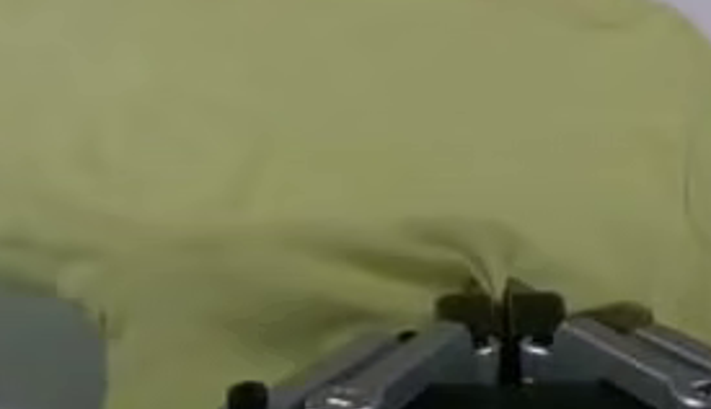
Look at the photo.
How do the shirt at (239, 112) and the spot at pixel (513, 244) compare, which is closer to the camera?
Comparing the shirt at (239, 112) with the spot at pixel (513, 244), the nearer to the camera is the spot at pixel (513, 244).
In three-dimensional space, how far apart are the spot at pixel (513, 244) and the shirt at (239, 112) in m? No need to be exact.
In the real scene, the spot at pixel (513, 244) and the shirt at (239, 112) are separated by 0.17 meters, point to point.
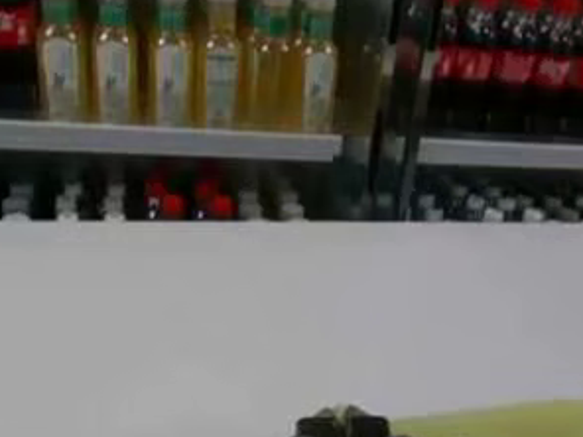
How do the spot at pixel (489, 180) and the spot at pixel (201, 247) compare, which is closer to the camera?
Comparing the spot at pixel (489, 180) with the spot at pixel (201, 247), the nearer to the camera is the spot at pixel (201, 247).
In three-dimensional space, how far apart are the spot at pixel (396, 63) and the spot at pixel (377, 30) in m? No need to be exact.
In the real scene, the spot at pixel (396, 63) and the spot at pixel (377, 30) are separated by 0.05 meters, point to point.
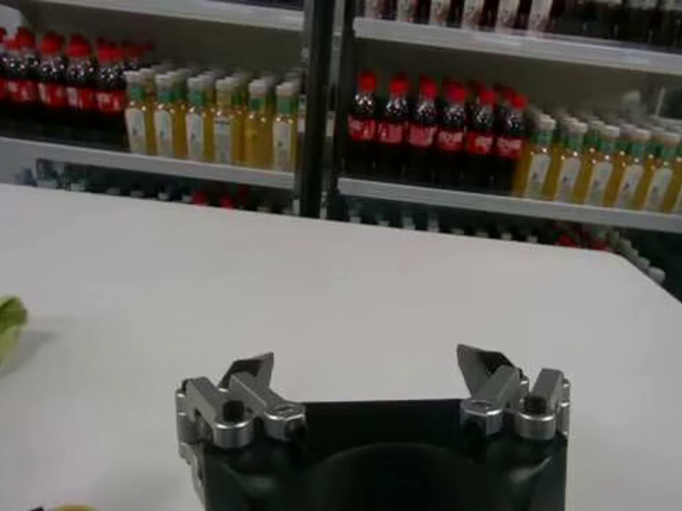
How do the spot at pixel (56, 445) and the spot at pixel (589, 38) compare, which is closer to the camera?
Comparing the spot at pixel (56, 445) with the spot at pixel (589, 38), the nearer to the camera is the spot at pixel (56, 445).
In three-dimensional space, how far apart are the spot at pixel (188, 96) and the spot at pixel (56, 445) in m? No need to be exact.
In the real scene, the spot at pixel (188, 96) and the spot at pixel (56, 445) are separated by 1.00 meters, point to point.
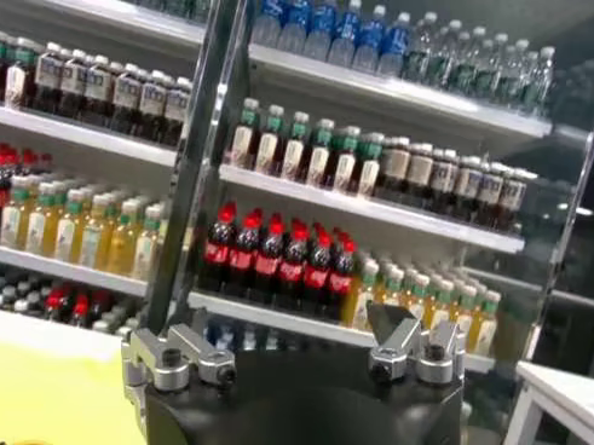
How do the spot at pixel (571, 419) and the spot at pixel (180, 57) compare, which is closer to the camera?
Comparing the spot at pixel (571, 419) with the spot at pixel (180, 57), the nearer to the camera is the spot at pixel (571, 419).
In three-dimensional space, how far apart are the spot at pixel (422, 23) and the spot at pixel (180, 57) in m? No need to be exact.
In the real scene, the spot at pixel (422, 23) and the spot at pixel (180, 57) are separated by 0.62 meters, point to point.
